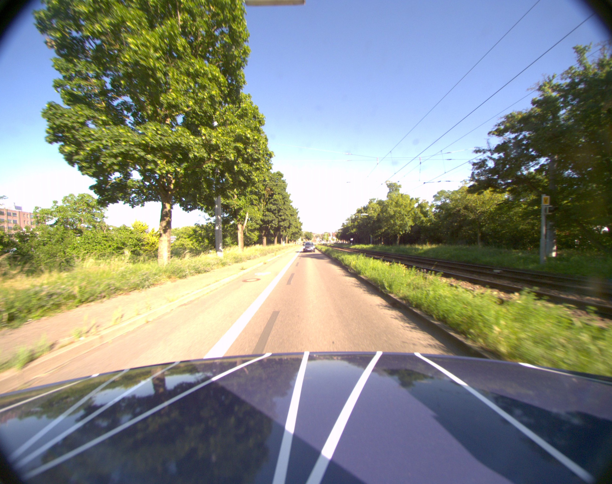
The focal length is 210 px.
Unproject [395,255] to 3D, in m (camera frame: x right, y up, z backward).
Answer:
(9.09, -1.17, -22.22)

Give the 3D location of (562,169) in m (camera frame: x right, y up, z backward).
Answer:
(17.18, 5.00, -14.45)

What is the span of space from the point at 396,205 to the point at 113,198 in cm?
4178

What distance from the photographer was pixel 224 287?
29.1 ft

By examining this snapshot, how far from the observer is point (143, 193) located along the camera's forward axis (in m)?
11.1

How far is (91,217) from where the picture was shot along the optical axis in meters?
35.6

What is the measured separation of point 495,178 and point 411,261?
35.1ft

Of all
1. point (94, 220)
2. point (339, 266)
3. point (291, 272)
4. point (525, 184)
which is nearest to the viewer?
point (291, 272)

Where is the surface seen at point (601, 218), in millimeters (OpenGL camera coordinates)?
(17685, 1566, -12937)

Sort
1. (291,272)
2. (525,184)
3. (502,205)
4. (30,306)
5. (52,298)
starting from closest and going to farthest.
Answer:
(30,306)
(52,298)
(291,272)
(525,184)
(502,205)

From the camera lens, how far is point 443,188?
4688 cm

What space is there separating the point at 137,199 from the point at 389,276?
12.4 meters

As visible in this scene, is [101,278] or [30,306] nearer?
[30,306]

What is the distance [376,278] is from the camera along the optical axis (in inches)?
284

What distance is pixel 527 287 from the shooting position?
23.9 feet

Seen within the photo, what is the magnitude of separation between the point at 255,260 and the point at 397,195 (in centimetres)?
4351

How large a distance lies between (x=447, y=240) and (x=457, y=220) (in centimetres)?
602

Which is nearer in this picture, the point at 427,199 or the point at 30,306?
the point at 30,306

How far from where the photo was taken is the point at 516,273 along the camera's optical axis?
9987 millimetres

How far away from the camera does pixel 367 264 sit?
32.5 ft

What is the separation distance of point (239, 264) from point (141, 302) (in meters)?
9.75

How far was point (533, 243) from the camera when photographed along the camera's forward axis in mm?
26134

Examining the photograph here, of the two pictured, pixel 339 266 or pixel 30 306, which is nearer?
pixel 30 306
